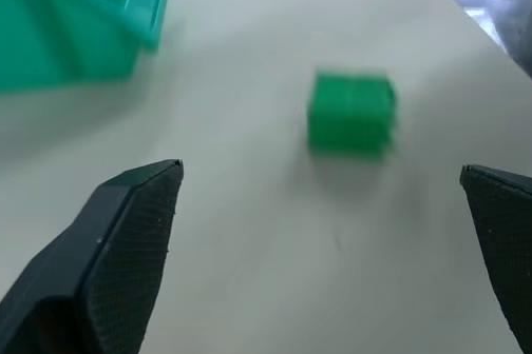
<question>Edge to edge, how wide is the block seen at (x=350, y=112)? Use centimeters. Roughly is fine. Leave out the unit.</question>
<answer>4</answer>
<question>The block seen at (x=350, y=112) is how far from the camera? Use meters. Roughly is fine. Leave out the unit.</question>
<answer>0.19</answer>
